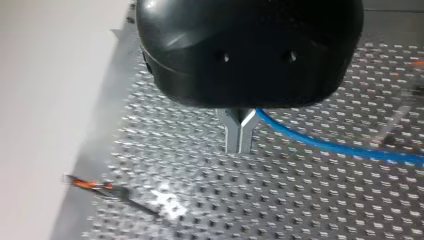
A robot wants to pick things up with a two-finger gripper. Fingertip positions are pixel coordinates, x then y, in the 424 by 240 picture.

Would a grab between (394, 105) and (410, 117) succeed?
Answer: Yes

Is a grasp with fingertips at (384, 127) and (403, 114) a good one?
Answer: No

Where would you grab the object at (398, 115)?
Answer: [[382, 114], [405, 128]]

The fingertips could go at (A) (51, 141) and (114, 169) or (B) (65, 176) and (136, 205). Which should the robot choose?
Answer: B

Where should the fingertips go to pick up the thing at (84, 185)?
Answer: [[92, 208], [105, 175]]

